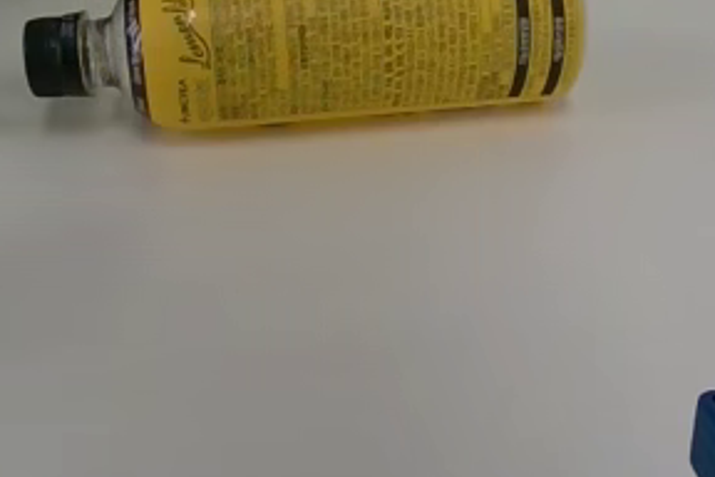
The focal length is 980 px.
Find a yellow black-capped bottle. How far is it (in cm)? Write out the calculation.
Position in the image: (319, 31)
Edge pixels: (26, 63), (581, 20)
Size in pixels = sqrt((581 - 26)^2 + (63 - 20)^2) = 557 px
Real size: about 20.3 cm
Distance = focal length * real size / size in pixels = 980 * 20.3 / 557 = 35.7 cm
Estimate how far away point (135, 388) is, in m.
0.271
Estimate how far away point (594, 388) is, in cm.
26.9
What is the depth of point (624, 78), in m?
0.413
